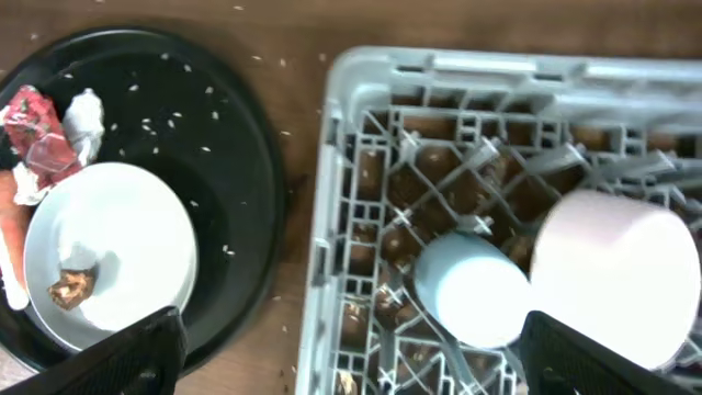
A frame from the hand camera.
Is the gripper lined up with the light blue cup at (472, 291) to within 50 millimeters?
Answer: no
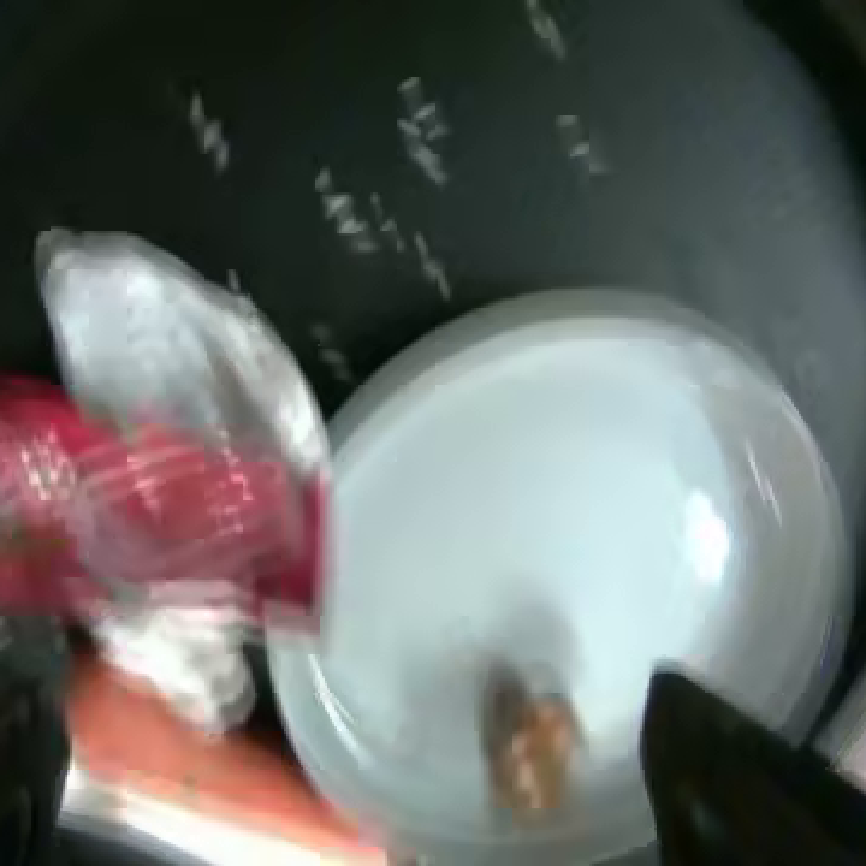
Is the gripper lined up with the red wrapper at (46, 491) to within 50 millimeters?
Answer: no
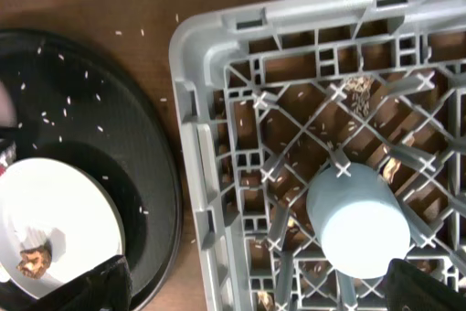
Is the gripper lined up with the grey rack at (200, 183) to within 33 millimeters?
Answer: no
